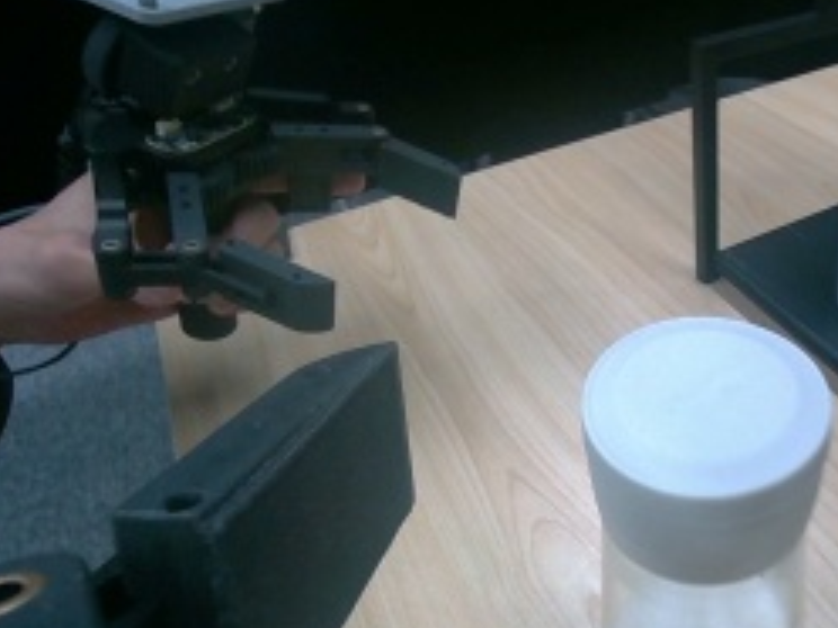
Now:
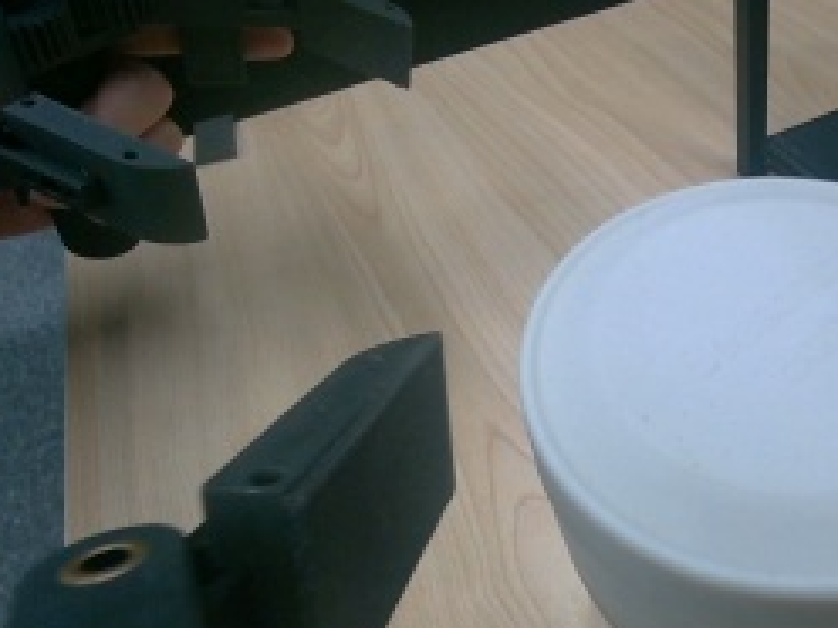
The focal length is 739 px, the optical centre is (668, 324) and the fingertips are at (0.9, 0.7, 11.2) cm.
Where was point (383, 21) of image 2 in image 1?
[439, 173]
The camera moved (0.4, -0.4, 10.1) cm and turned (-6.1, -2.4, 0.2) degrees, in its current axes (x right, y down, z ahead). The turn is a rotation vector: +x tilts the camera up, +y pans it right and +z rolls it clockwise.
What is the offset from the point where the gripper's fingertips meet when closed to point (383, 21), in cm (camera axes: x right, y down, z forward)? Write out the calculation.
Match in image 1: (439, 173)
Lens distortion: small
Corrected for the turn = (439, 173) rotated by (6.1, 2.4, -0.2) degrees = (466, 92)
Shift in x = 466 - 383 = 83 px
Pixels from centre = 466 - 668 = -202 px
Depth = (focal length * move right - pixels from centre * move ahead) / shift = (739 * 0.4 - (-202) * 10.1) / 83 = (295.6 - (-2040.2)) / 83 = 2335.8 / 83 = 28.1 cm
Right of the camera ≈ -11.0 cm
Down from the camera ≈ -11.7 cm
From the fingertips = (right, down, depth) - fingertips = (-11.0, -11.7, 28.1) - (0.9, 0.7, 11.2) = (-11.9, -12.4, 16.9) cm
Between the fingers? no
